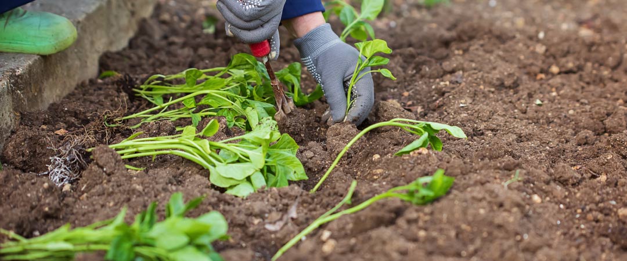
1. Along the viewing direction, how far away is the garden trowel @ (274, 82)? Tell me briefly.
Somewhere near 1.29 meters.
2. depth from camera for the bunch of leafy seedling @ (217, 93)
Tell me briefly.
Looks like 1.31 meters.
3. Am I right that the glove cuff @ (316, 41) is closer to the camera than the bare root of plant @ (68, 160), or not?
no
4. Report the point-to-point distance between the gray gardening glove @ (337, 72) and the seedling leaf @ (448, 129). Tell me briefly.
About 0.25 meters apart.
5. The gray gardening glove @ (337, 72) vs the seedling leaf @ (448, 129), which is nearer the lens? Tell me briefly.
Should be the seedling leaf.
